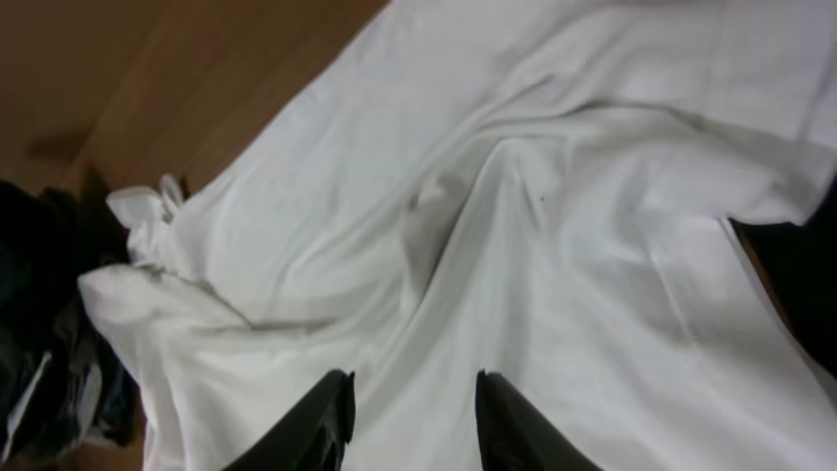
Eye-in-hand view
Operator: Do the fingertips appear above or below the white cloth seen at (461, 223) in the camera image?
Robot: Below.
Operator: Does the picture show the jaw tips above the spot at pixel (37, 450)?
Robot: Yes.
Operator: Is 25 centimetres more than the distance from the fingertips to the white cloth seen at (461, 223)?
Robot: Yes.
